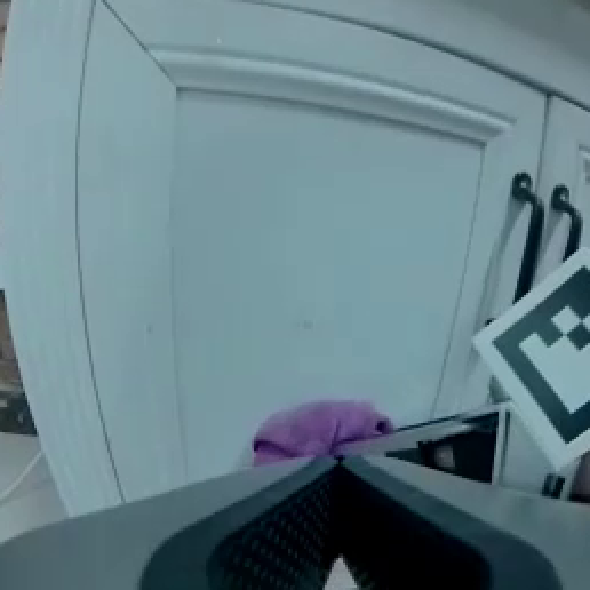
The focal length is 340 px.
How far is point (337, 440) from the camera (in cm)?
20.8
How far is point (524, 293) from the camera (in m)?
0.215
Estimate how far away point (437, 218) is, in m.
0.212
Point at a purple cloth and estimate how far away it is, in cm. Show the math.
Position in the image: (312, 431)
Edge pixels: (255, 439), (384, 417)
Apparent span = sqrt((384 - 255)^2 + (439 - 417)^2) = 131 px
True span ≈ 8.4 cm
Distance from the camera = focal length * true span / apparent span = 340 * 8.4 / 131 = 21.8 cm
